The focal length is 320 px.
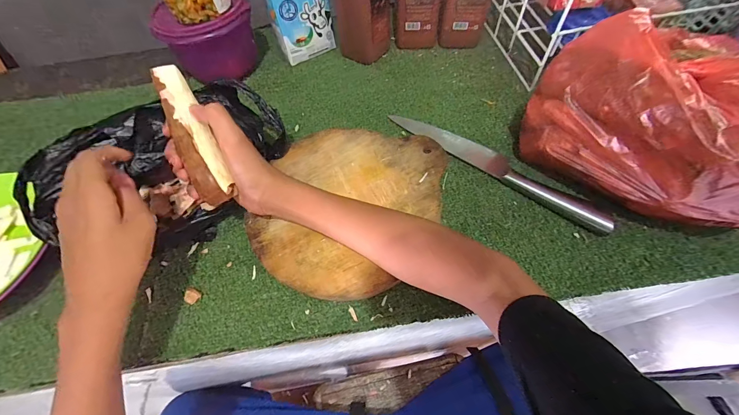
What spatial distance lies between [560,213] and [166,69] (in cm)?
45.2

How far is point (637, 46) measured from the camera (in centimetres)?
30.8

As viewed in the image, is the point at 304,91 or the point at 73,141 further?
the point at 304,91

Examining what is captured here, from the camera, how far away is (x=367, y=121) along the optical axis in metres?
0.497

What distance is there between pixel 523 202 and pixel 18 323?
617 millimetres

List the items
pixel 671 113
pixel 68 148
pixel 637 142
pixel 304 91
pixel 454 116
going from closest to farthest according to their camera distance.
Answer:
1. pixel 671 113
2. pixel 637 142
3. pixel 68 148
4. pixel 454 116
5. pixel 304 91

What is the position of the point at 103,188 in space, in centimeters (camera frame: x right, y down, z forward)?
(-22.7, -1.6, 27.4)

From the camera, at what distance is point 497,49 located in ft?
1.890

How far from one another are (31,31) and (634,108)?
1.819 metres

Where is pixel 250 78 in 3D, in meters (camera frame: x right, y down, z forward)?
(-0.213, -0.230, 0.573)

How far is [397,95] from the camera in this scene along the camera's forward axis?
0.526 metres

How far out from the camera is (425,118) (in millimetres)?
494

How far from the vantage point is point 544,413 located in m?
0.253

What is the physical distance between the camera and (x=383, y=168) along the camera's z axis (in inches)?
16.76

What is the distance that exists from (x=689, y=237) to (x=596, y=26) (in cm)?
26.5

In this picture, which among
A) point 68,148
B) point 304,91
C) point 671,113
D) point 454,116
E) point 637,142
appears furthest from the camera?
point 304,91

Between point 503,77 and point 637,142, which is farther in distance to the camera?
point 503,77

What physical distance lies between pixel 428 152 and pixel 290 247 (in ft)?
0.722

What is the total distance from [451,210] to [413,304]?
129mm

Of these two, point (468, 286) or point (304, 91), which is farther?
point (304, 91)

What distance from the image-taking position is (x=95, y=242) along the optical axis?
0.858ft

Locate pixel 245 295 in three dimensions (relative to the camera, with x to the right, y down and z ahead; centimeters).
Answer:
(-14.2, 10.1, 36.6)

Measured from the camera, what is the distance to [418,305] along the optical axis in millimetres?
348
